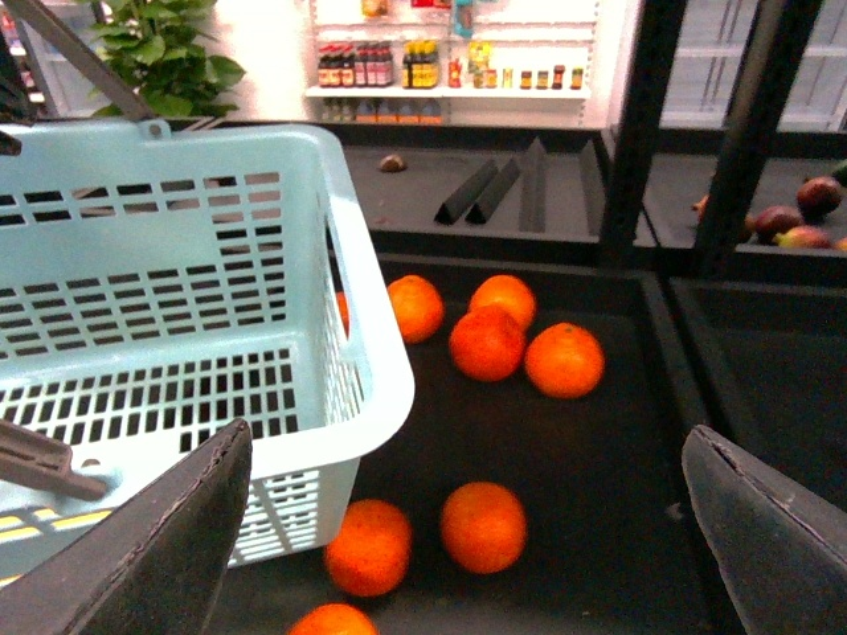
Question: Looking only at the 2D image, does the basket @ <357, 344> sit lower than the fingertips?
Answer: no

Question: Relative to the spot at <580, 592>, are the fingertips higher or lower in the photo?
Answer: higher

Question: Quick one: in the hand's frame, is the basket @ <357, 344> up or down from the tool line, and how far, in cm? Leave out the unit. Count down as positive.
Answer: 6.7

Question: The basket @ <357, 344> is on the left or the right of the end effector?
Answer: left

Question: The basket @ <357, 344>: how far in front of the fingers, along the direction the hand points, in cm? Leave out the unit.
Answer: 14.0

